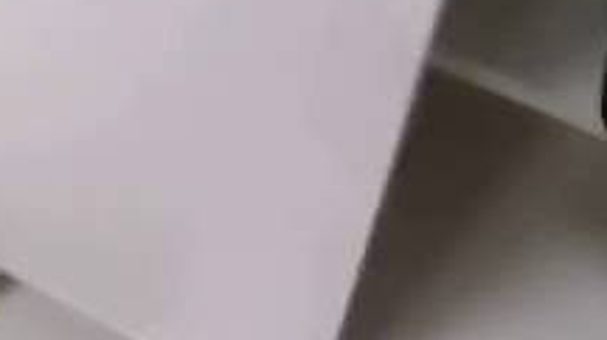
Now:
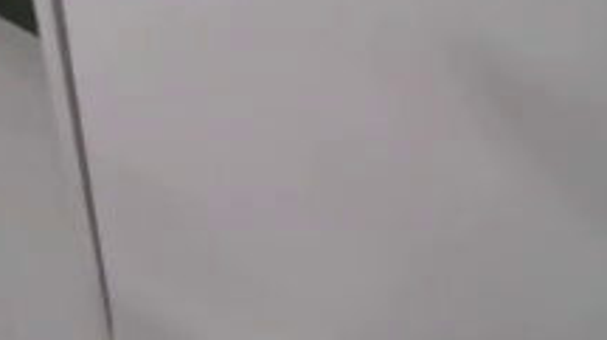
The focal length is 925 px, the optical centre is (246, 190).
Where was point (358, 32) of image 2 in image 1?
out of view
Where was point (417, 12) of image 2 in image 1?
out of view
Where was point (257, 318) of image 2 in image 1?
[36, 132]
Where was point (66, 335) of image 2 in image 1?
out of view
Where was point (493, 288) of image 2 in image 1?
out of view
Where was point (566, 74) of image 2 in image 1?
out of view
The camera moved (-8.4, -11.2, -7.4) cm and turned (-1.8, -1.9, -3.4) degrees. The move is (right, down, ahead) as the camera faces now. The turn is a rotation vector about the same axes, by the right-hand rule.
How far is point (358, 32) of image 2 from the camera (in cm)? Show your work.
In image 1: out of view, so can't triangulate
Depth ≈ 30.0 cm
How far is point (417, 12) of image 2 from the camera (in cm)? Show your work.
In image 1: out of view, so can't triangulate
Depth ≈ 28.2 cm
